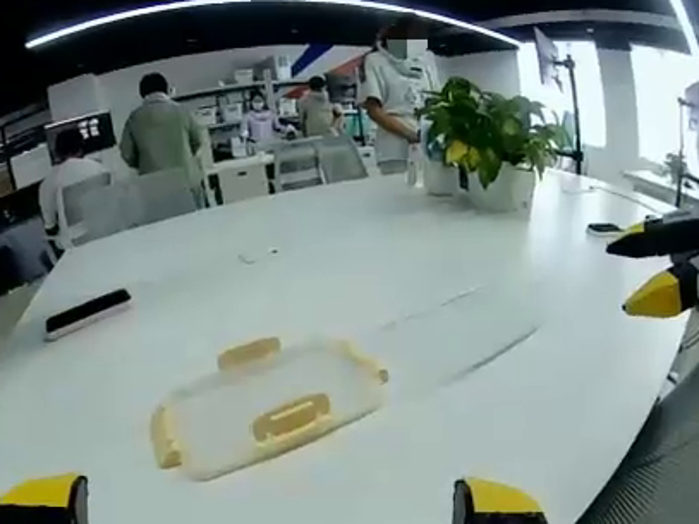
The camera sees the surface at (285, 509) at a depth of 18.9 centimetres.
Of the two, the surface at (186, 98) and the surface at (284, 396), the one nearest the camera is the surface at (284, 396).
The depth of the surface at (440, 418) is 26.4 centimetres.
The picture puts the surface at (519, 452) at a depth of 22.2 centimetres.
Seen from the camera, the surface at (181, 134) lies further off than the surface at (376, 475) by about 215.6 centimetres.
